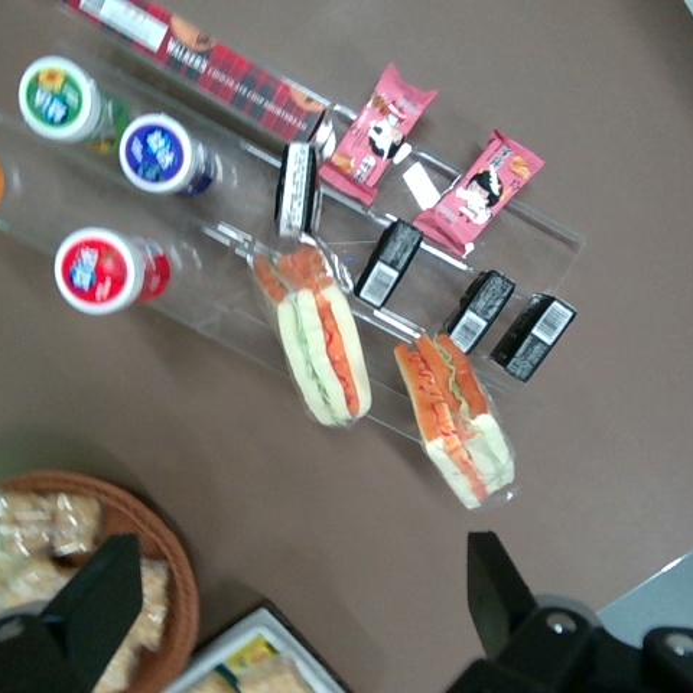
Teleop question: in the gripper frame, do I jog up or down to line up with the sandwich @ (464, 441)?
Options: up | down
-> down
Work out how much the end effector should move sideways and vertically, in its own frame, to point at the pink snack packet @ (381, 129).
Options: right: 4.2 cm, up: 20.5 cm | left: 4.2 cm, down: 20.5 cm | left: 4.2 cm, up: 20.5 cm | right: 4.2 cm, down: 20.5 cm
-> right: 4.2 cm, up: 20.5 cm
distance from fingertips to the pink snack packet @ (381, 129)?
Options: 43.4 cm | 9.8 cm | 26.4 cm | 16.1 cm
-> 43.4 cm
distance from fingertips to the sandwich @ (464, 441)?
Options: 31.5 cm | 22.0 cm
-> 22.0 cm
